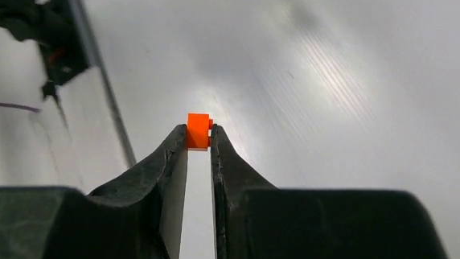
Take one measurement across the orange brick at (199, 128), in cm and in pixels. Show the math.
True size ~ 1.7 cm
Opposite edges: (198, 150), (200, 113)
Size in the image = sqrt((200 - 198)**2 + (150 - 113)**2) = 37 px
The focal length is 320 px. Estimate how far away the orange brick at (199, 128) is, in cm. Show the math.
Depth = focal length * true size / size in the image = 320 * 1.7 / 37 = 14.7 cm
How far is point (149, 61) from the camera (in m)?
0.49
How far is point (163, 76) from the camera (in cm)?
47.6
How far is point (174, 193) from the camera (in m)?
0.10
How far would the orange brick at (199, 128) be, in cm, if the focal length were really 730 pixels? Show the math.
Depth = focal length * true size / size in the image = 730 * 1.7 / 37 = 33.5 cm
